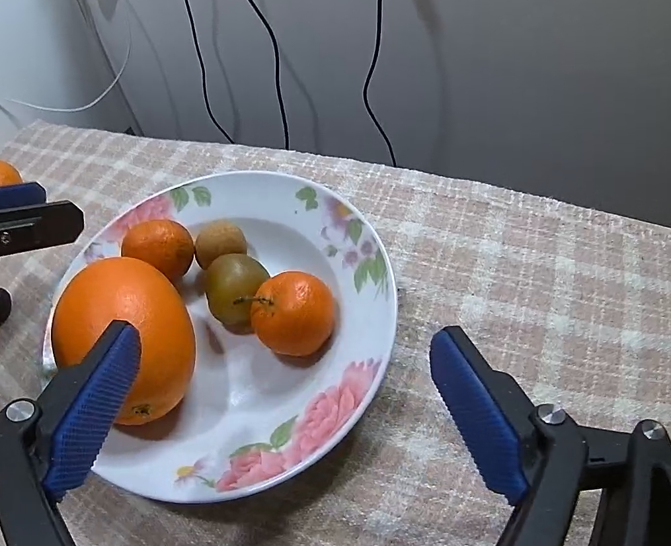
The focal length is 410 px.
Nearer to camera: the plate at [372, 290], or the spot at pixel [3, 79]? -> The plate at [372, 290]
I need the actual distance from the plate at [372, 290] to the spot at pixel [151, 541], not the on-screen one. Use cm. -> 15.2 centimeters
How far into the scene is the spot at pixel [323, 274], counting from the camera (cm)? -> 19.9 centimeters
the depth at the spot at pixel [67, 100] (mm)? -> 464 millimeters
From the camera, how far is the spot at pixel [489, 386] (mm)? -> 88 millimeters
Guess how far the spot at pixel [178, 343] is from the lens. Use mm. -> 151 millimeters
